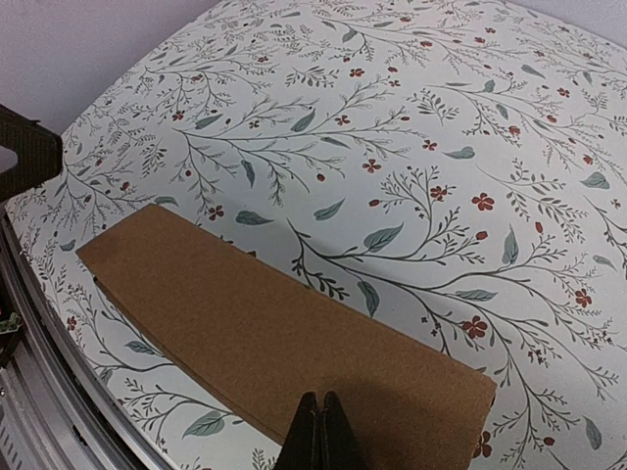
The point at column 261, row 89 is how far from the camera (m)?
0.34
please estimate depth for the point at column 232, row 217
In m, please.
0.26
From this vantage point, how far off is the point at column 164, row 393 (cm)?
20
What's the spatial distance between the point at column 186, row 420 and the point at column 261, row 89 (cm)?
33
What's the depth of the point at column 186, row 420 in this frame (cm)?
19
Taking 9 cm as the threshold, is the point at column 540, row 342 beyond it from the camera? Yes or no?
Yes.
